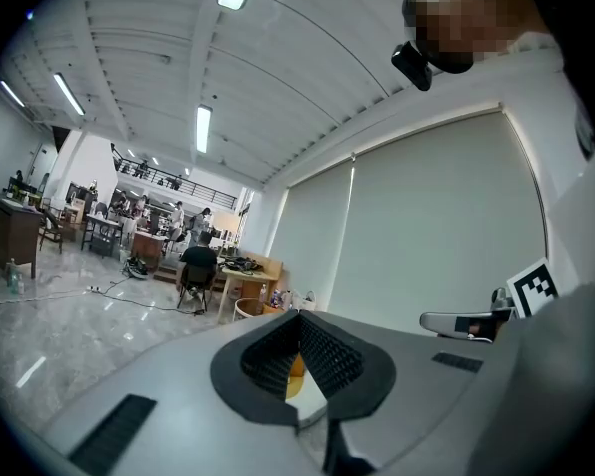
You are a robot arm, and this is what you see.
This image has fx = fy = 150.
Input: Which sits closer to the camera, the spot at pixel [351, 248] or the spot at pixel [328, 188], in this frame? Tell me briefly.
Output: The spot at pixel [351, 248], I think.
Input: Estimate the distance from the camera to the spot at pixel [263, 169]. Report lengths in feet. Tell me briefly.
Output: The spot at pixel [263, 169] sits about 10.2 feet away.
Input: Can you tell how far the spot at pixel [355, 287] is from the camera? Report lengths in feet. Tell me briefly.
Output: The depth is 4.4 feet.
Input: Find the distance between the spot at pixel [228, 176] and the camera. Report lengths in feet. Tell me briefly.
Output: 10.9 feet.
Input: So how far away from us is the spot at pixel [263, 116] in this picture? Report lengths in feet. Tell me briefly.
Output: Looks like 5.6 feet.
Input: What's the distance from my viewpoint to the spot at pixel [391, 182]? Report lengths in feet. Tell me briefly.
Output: I'd say 4.2 feet.
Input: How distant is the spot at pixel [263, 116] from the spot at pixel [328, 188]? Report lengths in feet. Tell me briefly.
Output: Approximately 4.4 feet.
